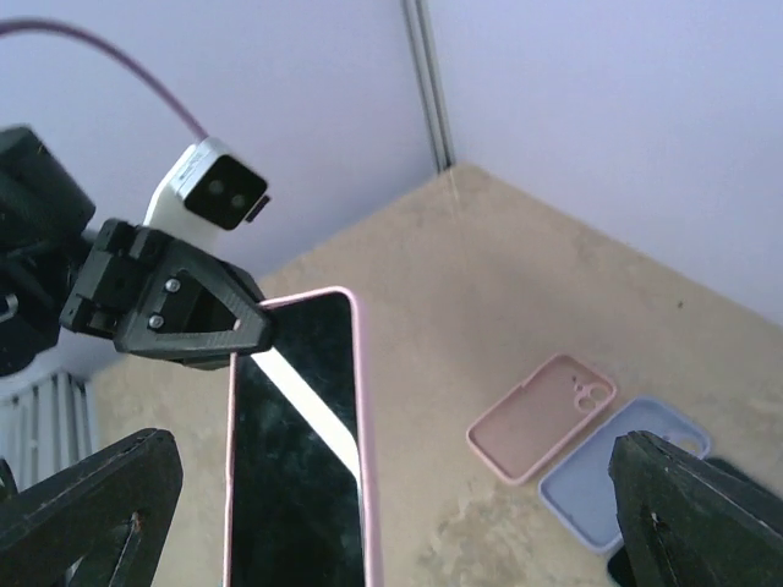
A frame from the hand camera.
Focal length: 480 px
Hey, how wide's the empty pink case at pixel 545,417? ~79 mm
What is the distance between the camera and the empty pink case at pixel 545,417? ~489 mm
Measure the straight-line distance from the empty lavender case at pixel 586,484 to the empty pink case at pixel 545,417. ~77 mm
